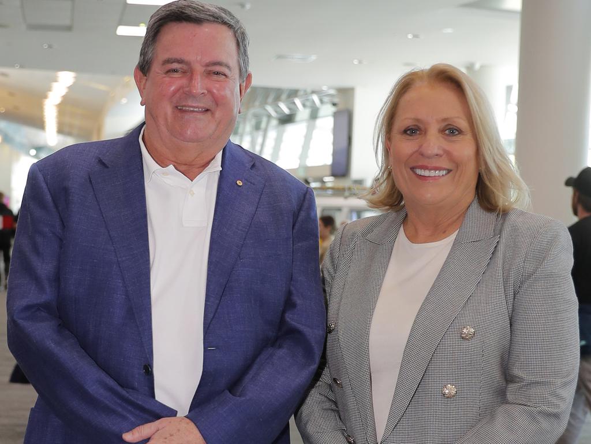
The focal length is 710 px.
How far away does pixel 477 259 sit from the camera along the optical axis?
1.89m

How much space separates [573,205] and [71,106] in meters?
26.0

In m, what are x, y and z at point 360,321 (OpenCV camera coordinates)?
(0.18, 0.27, 1.96)

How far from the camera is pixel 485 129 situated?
75.3 inches

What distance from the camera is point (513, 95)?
619 inches

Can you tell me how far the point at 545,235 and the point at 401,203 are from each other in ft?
1.74

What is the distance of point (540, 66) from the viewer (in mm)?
6922

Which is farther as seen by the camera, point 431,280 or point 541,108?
point 541,108

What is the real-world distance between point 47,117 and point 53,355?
32995mm

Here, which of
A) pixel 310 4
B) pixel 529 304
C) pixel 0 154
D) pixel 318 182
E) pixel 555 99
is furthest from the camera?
pixel 0 154

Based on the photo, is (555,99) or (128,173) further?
(555,99)

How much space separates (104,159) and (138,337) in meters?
0.51

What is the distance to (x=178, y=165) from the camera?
1.97 meters

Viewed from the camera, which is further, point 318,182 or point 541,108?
point 318,182

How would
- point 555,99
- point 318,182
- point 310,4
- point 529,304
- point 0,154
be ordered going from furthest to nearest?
point 0,154 → point 318,182 → point 310,4 → point 555,99 → point 529,304

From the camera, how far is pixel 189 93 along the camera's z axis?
185 centimetres

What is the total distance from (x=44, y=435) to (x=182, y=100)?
0.94m

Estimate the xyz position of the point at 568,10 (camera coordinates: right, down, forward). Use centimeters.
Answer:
(264, -204, 687)

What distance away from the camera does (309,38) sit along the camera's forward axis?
1141 centimetres

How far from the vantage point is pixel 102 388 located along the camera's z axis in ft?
5.55

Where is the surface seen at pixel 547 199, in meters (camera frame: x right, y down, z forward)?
(2.46, -0.22, 6.94)

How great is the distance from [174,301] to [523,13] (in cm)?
650

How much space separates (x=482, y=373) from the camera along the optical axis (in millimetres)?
1781
